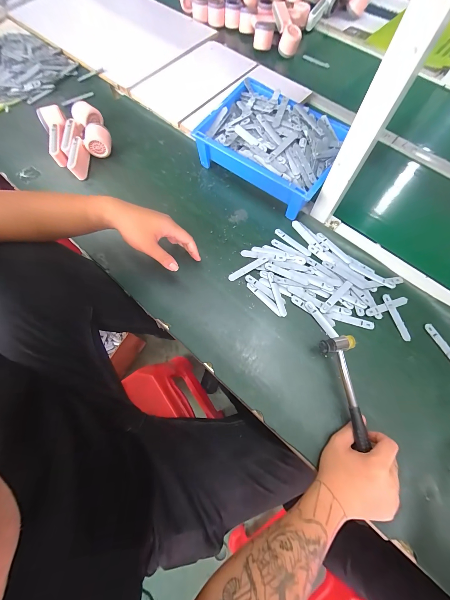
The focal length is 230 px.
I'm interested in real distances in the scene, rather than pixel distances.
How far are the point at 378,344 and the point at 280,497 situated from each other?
34.3 centimetres

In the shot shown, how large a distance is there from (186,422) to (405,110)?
3.917ft

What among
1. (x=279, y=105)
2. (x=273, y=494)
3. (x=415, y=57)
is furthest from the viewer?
(x=279, y=105)

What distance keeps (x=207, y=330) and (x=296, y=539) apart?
319 millimetres

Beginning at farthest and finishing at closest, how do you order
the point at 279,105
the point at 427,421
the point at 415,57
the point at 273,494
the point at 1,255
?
the point at 279,105, the point at 273,494, the point at 427,421, the point at 1,255, the point at 415,57

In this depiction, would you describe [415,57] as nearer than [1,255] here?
Yes

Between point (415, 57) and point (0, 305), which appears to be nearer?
point (415, 57)

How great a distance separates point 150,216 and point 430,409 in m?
0.586

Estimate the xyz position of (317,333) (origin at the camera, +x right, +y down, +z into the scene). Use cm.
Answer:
(18.0, 6.4, 45.2)

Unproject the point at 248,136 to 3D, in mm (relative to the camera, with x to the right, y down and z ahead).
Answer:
(52, -367, 522)

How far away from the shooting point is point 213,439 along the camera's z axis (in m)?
0.493

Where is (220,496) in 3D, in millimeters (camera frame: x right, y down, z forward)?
(-8, 361, 429)

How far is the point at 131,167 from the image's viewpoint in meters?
0.613

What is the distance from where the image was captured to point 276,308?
1.544ft

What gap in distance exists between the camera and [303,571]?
281 mm

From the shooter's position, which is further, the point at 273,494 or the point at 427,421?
the point at 273,494

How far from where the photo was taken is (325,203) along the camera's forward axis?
1.612 feet

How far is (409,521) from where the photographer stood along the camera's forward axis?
0.354 meters

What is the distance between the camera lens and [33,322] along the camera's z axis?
0.388m

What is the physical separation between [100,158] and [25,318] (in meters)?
0.478

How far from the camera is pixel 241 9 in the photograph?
81.2 centimetres

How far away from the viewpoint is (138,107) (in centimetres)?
69.0

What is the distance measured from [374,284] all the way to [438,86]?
74.5 centimetres
